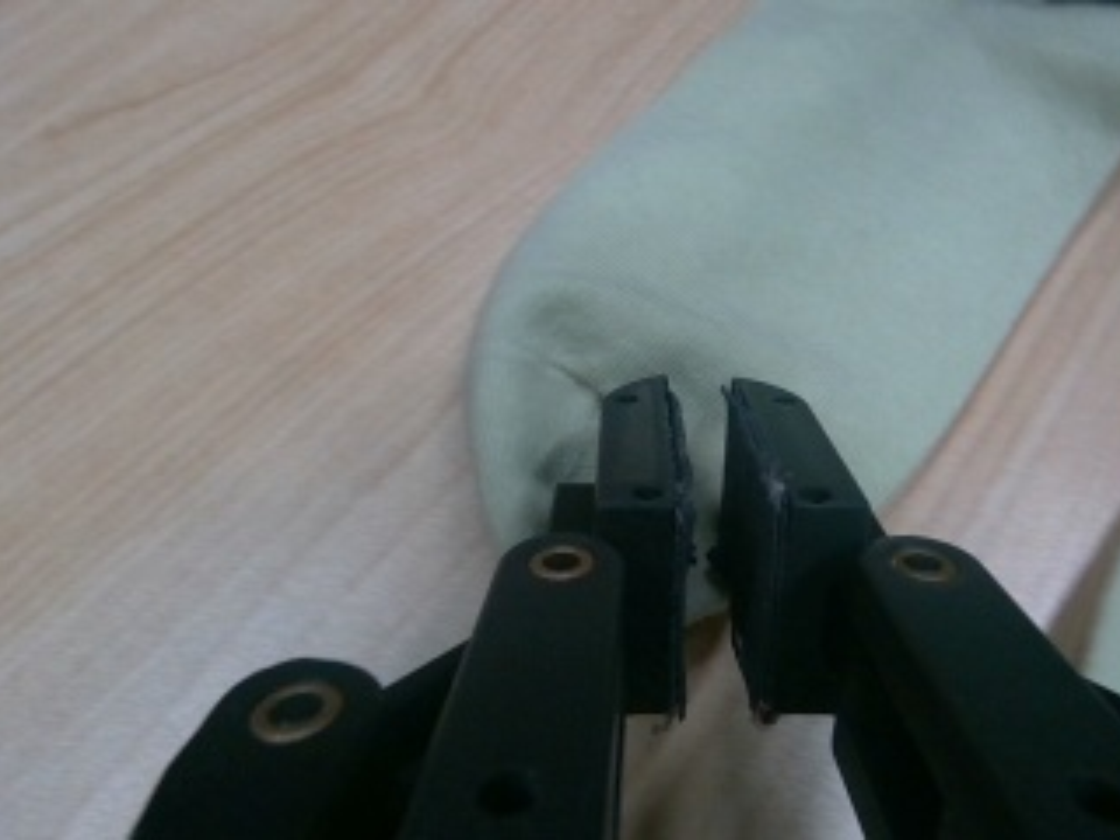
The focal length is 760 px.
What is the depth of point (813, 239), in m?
0.12
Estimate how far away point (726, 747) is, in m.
0.10
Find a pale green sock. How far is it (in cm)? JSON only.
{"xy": [799, 239], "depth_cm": 12.2}
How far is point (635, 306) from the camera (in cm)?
11.0
